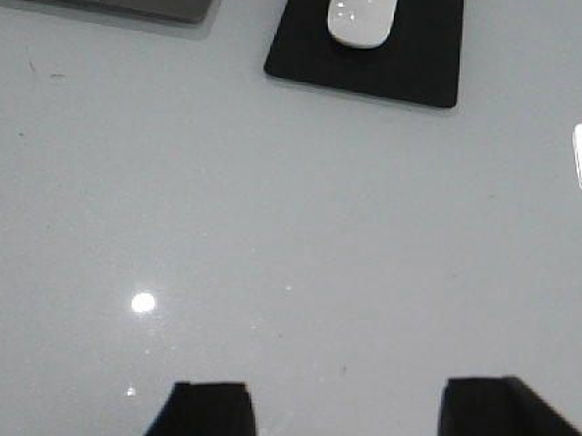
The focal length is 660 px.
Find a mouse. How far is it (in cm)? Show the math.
Location: (362, 7)
Opposite edges: (330, 4), (393, 17)
Apparent span = √((393 − 330)² + (17 − 4)²) = 64 px
Actual span ≈ 5.7 cm
Depth = focal length × actual span / apparent span = 660 × 5.7 / 64 = 58.8 cm
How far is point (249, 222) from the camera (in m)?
0.457
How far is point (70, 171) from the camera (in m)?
0.468
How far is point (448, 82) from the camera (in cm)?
56.9
